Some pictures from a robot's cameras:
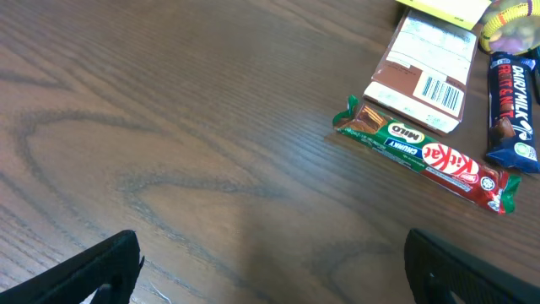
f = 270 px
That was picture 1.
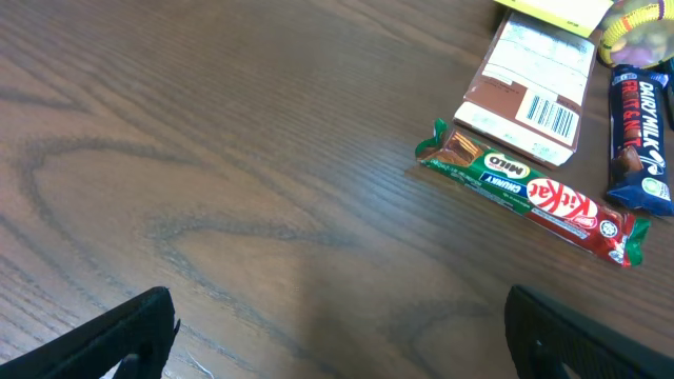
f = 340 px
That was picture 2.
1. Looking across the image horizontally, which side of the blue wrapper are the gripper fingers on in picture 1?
left
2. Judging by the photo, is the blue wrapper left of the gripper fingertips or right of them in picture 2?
right
